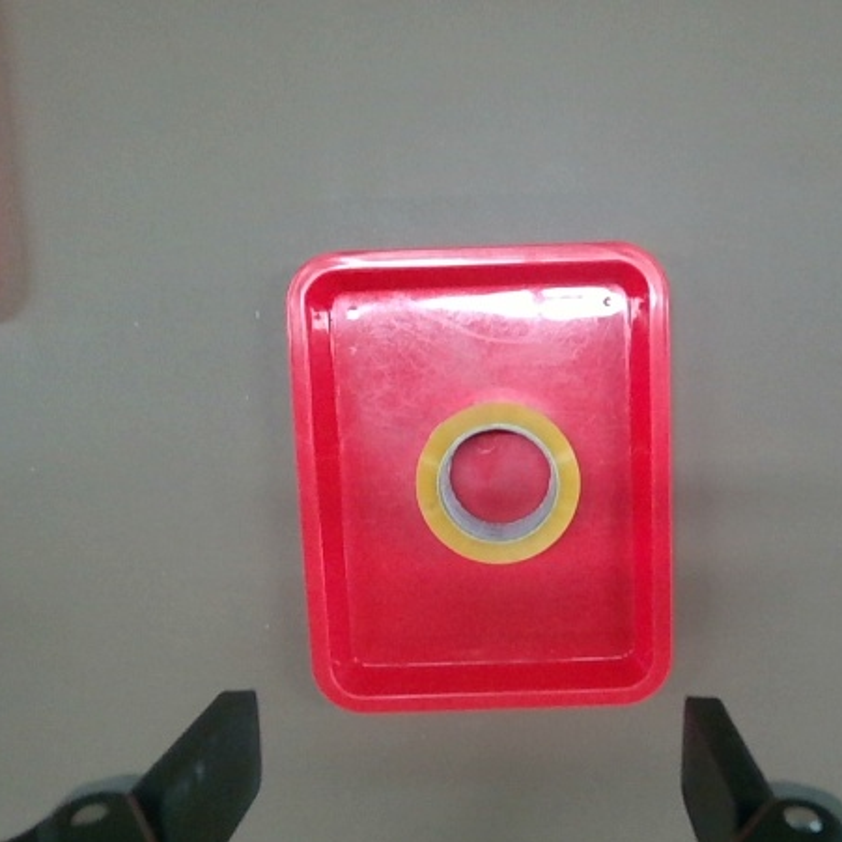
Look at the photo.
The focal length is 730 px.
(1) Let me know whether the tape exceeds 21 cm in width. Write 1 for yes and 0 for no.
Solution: 0
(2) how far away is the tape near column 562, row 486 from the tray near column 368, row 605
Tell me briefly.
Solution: Just about 18.2 cm.
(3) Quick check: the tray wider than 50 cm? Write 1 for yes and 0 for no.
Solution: 0
